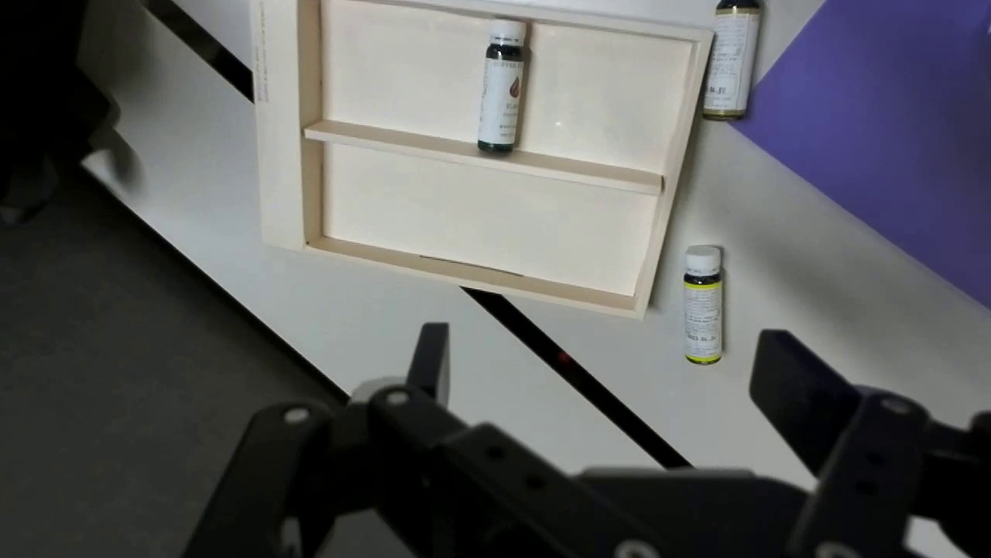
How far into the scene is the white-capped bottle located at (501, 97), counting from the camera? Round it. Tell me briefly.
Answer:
Somewhere near 0.35 meters.
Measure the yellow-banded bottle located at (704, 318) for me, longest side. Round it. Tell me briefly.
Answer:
close to 0.08 meters
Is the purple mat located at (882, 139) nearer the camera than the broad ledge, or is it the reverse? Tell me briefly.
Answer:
Going with the purple mat.
